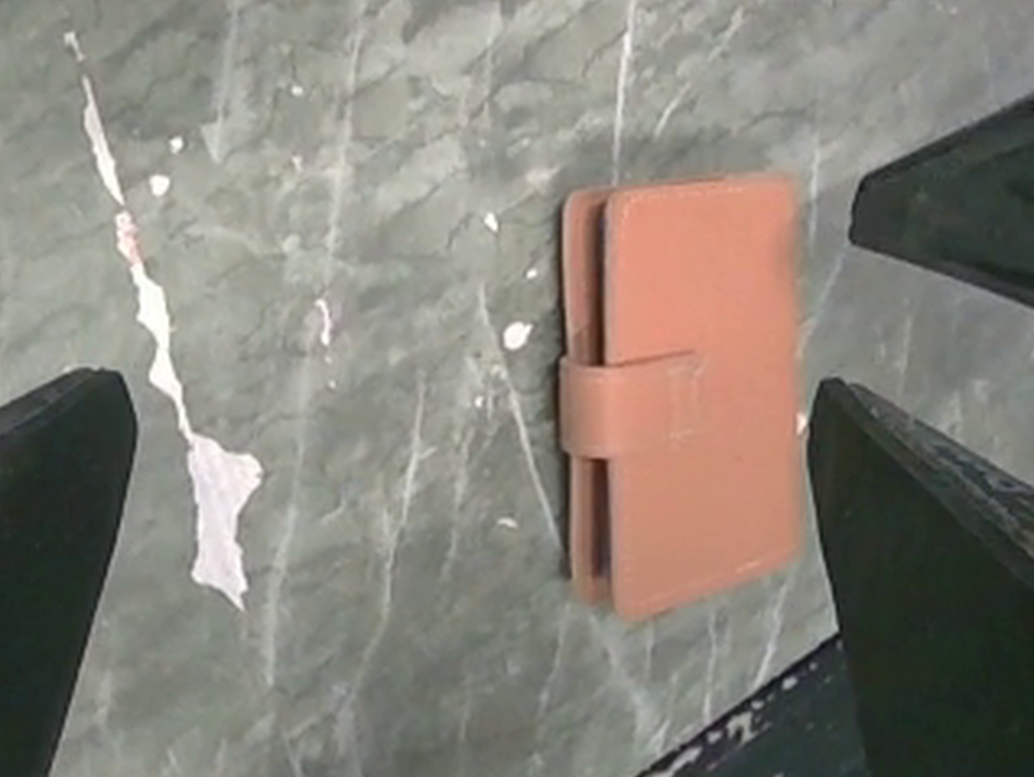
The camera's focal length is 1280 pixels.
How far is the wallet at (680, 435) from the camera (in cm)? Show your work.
Physical size ≈ 10.5 cm
Edges: (675, 184), (684, 604)
Size in pixels = √((684 − 675)² + (604 − 184)²) = 420 px
Depth = focal length × physical size / size in pixels = 1280 × 10.5 / 420 = 32.0 cm
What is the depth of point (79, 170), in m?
0.244
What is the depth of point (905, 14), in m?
0.385
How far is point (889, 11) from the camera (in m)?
0.380
